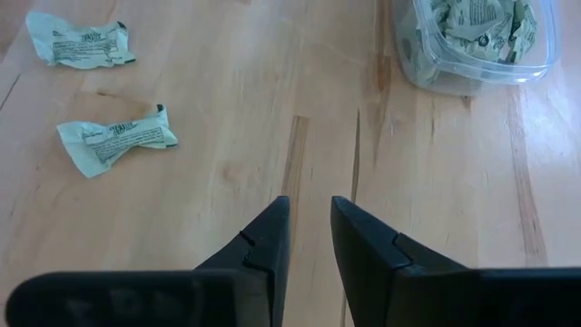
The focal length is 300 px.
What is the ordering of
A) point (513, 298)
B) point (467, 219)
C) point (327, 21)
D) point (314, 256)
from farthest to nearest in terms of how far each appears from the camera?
point (327, 21) → point (467, 219) → point (314, 256) → point (513, 298)

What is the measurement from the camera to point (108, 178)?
0.535ft

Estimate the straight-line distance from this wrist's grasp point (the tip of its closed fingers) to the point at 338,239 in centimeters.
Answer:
1.8

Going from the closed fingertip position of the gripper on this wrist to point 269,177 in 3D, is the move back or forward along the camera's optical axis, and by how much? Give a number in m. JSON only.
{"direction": "forward", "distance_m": 0.069}

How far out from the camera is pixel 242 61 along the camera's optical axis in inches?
7.80

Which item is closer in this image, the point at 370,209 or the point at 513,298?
the point at 513,298

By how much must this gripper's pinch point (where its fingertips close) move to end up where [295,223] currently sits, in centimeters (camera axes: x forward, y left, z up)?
(6.3, 0.6, -1.7)

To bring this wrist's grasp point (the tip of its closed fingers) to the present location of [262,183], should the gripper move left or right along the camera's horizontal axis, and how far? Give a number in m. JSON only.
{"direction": "left", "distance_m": 0.026}

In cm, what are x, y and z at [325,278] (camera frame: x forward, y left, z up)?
(16.6, -2.1, -6.5)

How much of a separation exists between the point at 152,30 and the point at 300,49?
9.9cm

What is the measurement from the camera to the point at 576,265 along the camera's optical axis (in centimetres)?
19.4

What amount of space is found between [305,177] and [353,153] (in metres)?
0.036

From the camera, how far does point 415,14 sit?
0.185 m

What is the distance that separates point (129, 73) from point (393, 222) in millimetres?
189

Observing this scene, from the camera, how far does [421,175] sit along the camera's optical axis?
7.68 inches

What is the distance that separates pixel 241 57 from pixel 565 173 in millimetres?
248

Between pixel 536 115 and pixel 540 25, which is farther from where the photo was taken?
pixel 536 115

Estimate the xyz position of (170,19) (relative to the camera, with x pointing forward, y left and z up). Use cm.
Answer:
(19.8, 8.0, 9.7)

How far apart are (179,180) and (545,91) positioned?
285 millimetres

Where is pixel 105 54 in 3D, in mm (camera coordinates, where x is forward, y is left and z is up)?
(180, 112, 66)

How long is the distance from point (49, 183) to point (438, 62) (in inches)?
9.18

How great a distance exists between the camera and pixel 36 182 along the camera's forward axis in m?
0.157

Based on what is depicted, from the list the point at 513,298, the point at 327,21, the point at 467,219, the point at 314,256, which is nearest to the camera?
the point at 513,298

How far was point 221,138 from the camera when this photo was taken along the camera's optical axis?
180 millimetres

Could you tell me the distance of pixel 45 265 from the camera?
0.146 meters

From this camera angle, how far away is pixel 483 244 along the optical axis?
0.616ft
